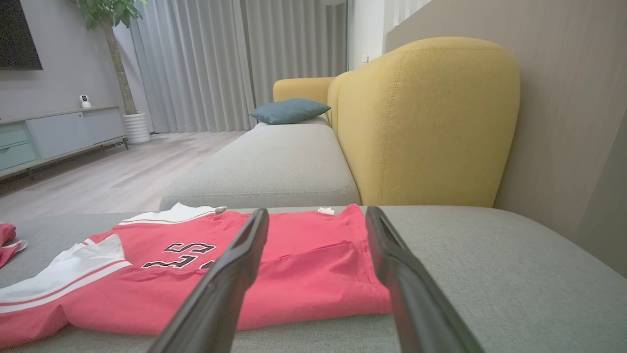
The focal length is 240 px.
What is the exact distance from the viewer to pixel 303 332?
21.4cm

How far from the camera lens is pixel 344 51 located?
3281mm

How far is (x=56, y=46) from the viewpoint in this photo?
2.212 meters

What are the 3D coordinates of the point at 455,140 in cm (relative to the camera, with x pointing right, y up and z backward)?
(29.7, 11.7, -50.2)

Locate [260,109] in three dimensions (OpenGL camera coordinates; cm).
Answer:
(-39.8, 65.4, -181.7)

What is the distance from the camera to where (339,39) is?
322.9 cm

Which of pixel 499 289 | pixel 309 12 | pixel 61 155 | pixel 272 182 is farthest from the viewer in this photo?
pixel 309 12

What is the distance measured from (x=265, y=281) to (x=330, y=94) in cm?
204.4

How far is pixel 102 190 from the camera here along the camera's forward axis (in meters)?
1.592

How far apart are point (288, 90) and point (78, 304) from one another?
280.8 centimetres

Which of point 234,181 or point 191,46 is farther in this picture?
point 191,46

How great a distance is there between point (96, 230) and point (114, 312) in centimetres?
26.1

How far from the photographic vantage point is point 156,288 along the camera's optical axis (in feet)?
0.812

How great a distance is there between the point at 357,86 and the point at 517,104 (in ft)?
1.553

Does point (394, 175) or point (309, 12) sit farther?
point (309, 12)

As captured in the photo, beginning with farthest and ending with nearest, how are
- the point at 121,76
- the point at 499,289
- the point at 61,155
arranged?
the point at 121,76, the point at 61,155, the point at 499,289

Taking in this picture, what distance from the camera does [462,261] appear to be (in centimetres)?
29.8

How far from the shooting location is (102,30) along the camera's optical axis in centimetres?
274.9

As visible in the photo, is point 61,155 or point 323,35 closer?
point 61,155

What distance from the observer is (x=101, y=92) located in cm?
276.1

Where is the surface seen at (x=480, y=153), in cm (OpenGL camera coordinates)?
(35.9, 9.3, -51.4)

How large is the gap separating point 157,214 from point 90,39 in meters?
3.597

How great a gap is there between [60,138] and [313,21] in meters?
3.065
